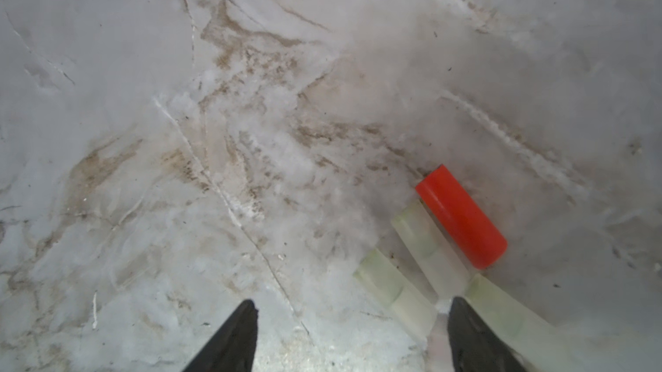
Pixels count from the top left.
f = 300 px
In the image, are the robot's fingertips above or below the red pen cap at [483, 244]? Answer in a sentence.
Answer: In the image, the robot's fingertips are below the red pen cap at [483, 244].
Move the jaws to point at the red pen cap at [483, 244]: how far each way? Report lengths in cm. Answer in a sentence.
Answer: Adjust 5.0 centimetres right and 0.7 centimetres up.
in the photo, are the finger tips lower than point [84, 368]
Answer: No.
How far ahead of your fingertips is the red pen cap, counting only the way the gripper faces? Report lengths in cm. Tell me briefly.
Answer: 2.1 centimetres from the fingertips.
